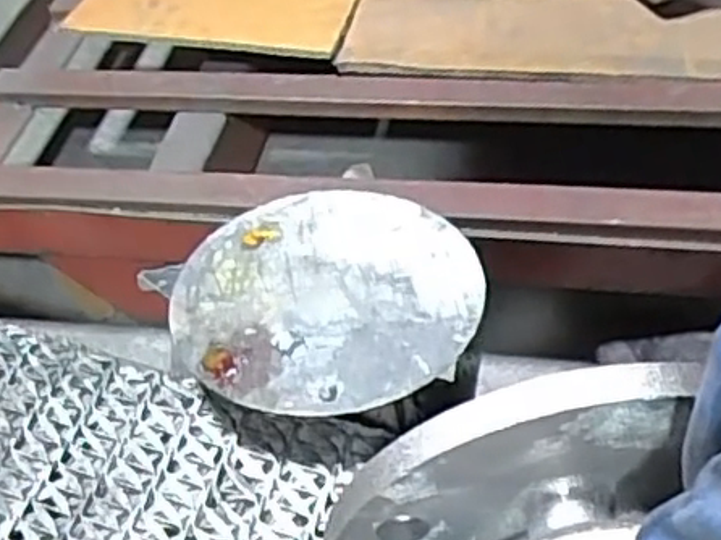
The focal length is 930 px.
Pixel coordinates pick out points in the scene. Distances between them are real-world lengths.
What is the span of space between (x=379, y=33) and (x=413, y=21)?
4.6cm

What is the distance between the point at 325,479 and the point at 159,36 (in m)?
0.542

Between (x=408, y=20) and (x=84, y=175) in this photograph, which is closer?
(x=84, y=175)

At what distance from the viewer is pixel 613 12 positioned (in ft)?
2.917

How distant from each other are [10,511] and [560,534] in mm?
313

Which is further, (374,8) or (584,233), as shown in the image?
(374,8)

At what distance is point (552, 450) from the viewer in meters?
0.276

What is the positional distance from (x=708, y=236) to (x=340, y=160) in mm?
414

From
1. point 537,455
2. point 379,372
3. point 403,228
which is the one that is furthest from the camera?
point 403,228

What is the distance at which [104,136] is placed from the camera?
1014mm

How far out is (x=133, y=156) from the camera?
39.98 inches

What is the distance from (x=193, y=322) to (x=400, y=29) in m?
0.475

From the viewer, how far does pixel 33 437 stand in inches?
19.76

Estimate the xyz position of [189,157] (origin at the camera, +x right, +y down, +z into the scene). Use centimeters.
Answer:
(-16.4, -10.8, 88.9)

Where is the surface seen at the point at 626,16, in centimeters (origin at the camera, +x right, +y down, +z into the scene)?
(24.6, -23.5, 88.0)

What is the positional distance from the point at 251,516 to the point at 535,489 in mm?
209

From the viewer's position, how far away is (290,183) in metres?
0.762

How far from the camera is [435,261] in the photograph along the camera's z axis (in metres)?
0.515

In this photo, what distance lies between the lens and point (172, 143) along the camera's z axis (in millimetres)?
878

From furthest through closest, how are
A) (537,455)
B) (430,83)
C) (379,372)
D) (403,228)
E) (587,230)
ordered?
(430,83), (587,230), (403,228), (379,372), (537,455)

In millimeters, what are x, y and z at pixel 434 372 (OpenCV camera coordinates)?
(36, 51, 459)

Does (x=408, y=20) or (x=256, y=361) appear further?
(x=408, y=20)

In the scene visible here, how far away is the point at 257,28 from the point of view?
866 mm
